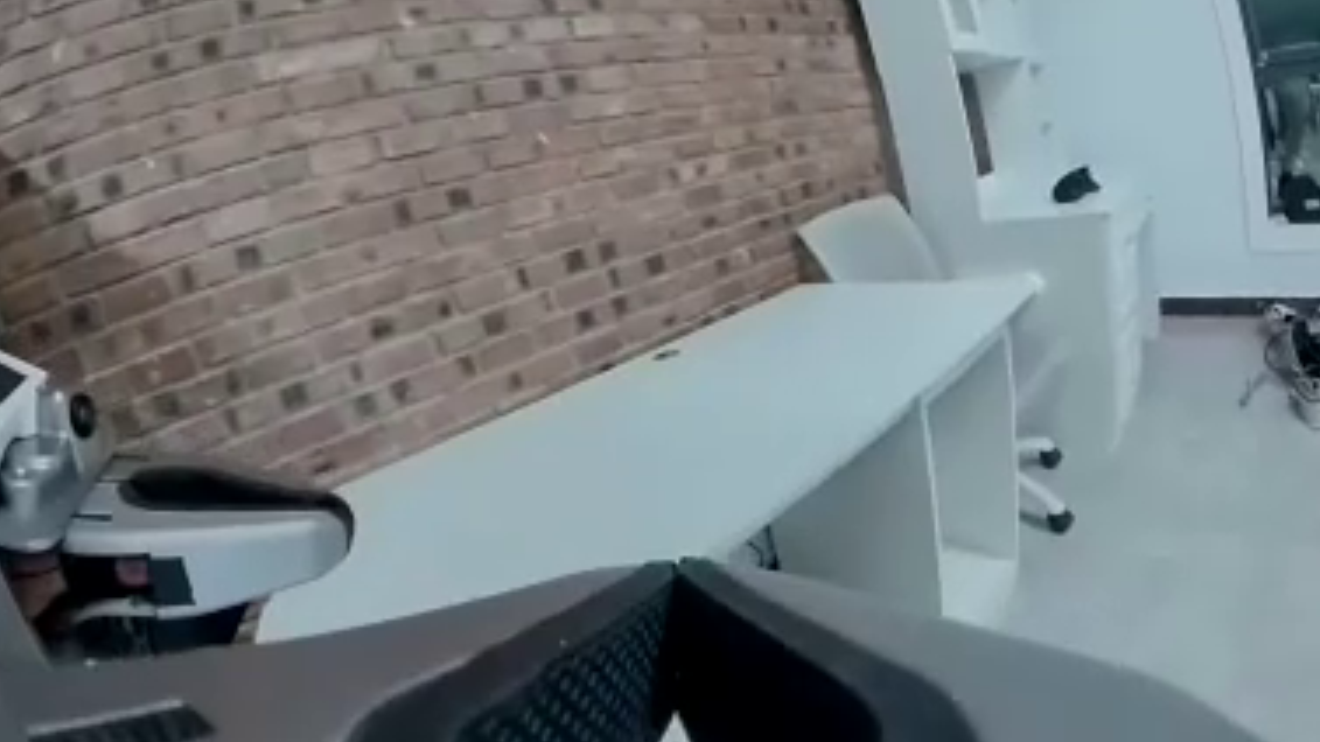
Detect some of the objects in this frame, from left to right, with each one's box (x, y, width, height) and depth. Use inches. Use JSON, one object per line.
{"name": "white shelf cabinet", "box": [770, 340, 249, 286], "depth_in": 31.5}
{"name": "white desk chair", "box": [798, 196, 277, 340], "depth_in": 58.1}
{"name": "white cabinet", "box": [966, 186, 193, 272], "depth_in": 51.7}

